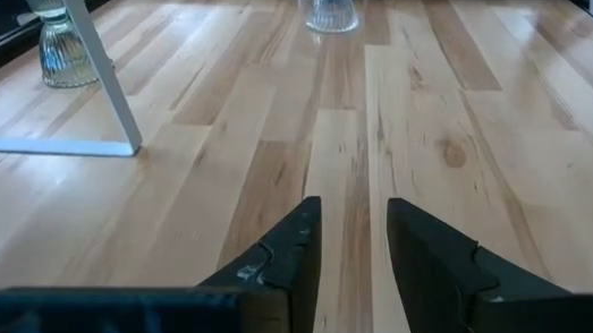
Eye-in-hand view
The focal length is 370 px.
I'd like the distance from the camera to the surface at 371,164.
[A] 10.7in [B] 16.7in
[A] 10.7in
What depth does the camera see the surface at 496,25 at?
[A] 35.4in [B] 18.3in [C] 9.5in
[B] 18.3in
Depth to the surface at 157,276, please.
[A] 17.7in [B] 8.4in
[B] 8.4in
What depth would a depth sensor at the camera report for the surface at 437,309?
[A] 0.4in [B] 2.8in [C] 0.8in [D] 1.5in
[B] 2.8in
